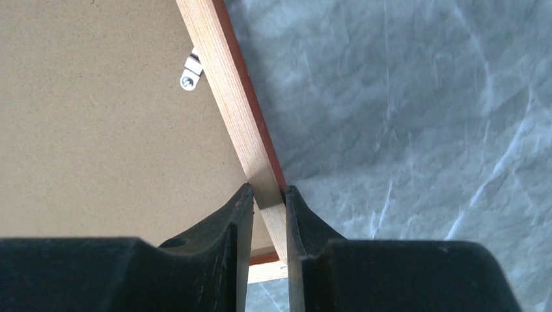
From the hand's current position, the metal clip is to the left.
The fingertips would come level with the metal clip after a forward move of 4 cm.
